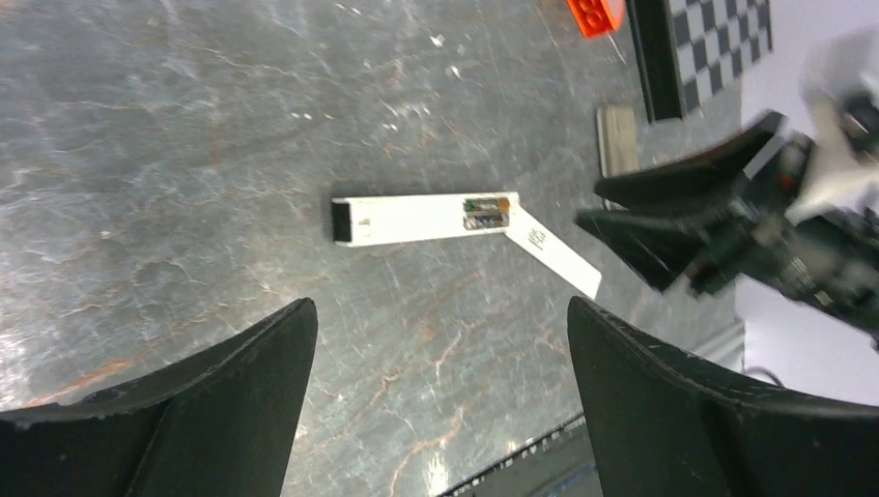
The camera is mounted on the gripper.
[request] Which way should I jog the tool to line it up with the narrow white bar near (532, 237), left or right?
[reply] right
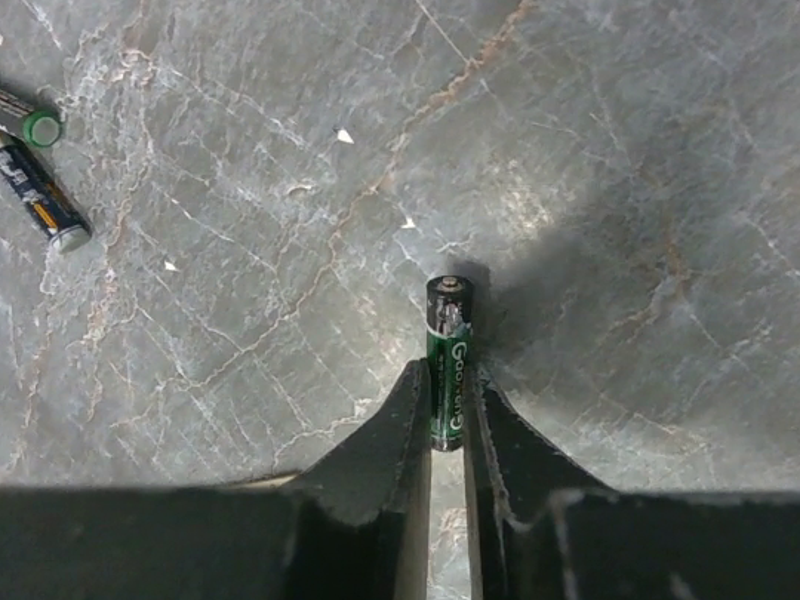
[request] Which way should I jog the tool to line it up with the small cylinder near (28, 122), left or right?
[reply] left
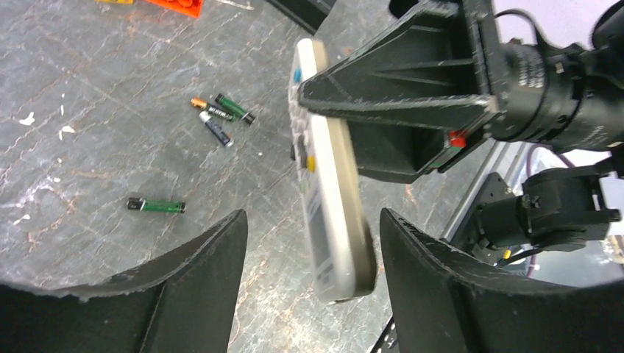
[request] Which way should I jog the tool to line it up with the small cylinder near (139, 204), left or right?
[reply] left
